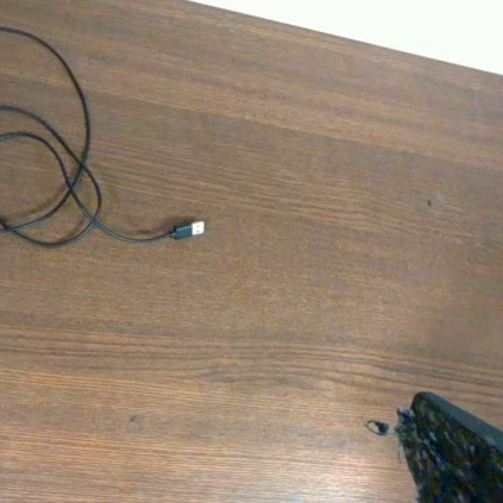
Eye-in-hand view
Q1. what depth is the small plug at [186, 231] at
No need to be exact.
A1. 17 inches

Q2. In which lateral direction, left or right, does the small plug at [186, 231] sit relative to the gripper?
A2. left

